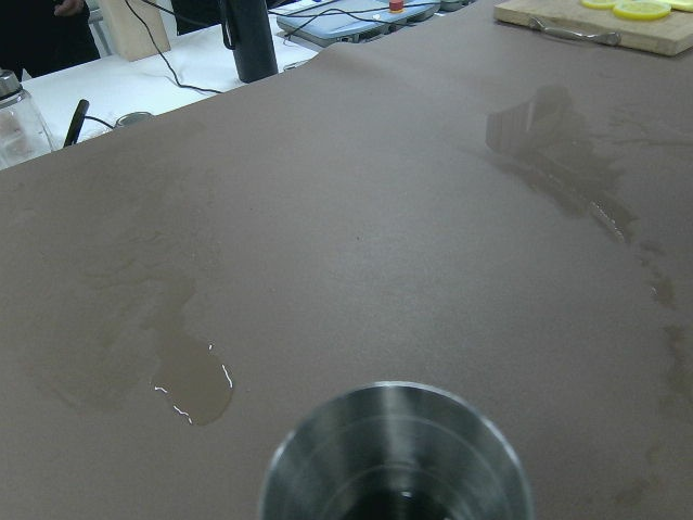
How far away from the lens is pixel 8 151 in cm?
51.2

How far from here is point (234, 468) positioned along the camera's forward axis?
22.0 centimetres

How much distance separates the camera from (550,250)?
0.31 m

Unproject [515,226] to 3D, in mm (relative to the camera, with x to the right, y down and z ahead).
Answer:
(111, -22, 330)

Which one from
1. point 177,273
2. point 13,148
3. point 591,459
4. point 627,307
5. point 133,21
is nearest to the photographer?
point 591,459

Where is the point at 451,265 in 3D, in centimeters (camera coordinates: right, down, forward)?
(6.4, 0.3, 30.7)

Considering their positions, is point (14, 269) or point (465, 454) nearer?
point (465, 454)

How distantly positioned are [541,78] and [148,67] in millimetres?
792

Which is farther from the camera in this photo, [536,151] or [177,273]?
[536,151]

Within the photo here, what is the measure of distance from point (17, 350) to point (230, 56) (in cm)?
84.3

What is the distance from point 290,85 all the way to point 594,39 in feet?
1.13

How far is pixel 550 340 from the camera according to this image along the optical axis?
0.26m

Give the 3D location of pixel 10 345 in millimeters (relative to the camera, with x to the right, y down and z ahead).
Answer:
(-195, 50, 291)

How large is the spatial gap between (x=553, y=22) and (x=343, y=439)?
0.65 meters

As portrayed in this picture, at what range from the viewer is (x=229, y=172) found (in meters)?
0.42

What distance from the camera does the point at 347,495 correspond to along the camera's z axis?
0.11 m

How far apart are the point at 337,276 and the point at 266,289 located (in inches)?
1.75

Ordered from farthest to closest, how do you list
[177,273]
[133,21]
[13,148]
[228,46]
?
1. [133,21]
2. [228,46]
3. [13,148]
4. [177,273]

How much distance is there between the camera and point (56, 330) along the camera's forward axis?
0.30 m

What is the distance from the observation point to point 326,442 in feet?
0.34

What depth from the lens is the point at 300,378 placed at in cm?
25.3

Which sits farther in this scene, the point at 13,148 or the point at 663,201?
the point at 13,148

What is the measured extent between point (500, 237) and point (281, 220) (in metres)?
0.15
